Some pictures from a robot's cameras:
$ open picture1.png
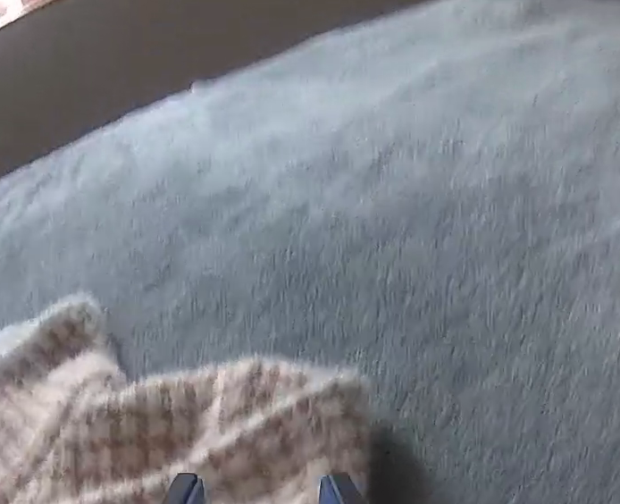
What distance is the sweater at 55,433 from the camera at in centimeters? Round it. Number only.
29

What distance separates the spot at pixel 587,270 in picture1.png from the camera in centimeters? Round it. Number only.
30

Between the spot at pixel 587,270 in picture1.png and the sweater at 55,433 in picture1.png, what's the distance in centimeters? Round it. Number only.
27

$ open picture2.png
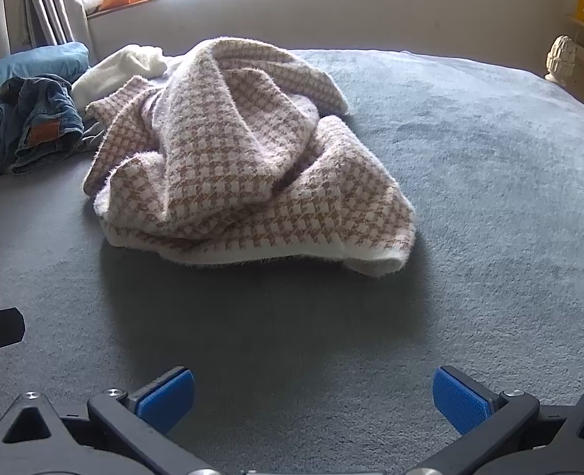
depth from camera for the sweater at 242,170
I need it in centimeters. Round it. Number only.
29

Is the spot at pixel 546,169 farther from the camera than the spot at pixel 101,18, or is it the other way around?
spot at pixel 101,18

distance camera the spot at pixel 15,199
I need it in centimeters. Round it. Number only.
49

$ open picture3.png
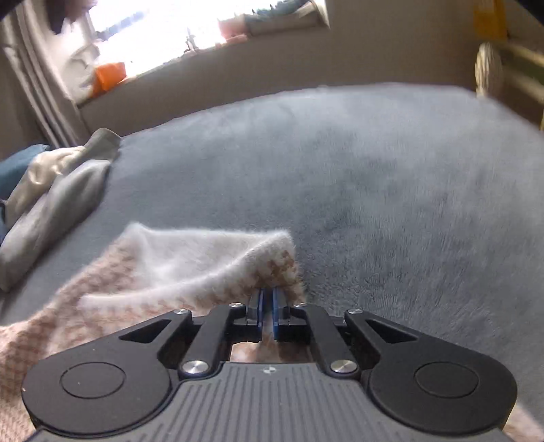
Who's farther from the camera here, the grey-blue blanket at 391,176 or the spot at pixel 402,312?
grey-blue blanket at 391,176

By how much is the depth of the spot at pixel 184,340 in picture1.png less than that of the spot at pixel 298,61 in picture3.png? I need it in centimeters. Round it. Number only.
55

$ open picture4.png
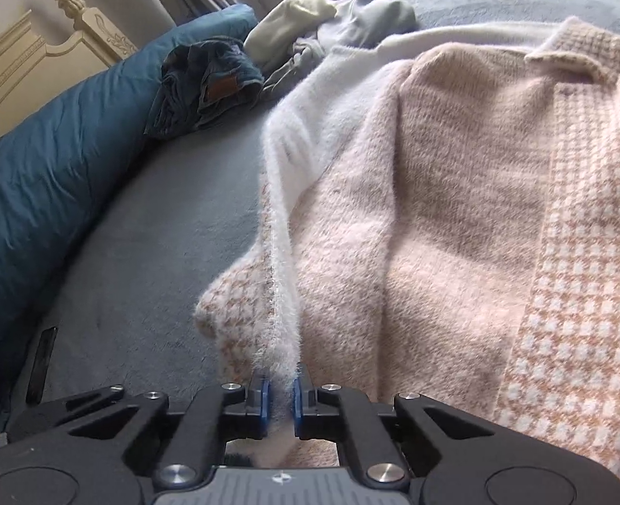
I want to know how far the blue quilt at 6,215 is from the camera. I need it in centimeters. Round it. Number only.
55

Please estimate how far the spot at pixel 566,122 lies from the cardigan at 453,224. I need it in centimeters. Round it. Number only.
16

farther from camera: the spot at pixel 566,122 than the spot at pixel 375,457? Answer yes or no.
Yes

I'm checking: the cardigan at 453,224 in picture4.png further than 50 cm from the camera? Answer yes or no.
No

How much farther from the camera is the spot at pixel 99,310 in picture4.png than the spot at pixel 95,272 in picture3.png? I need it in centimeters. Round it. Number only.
31

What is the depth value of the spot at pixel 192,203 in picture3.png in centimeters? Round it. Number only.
24

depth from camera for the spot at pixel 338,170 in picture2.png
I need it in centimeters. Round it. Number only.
31

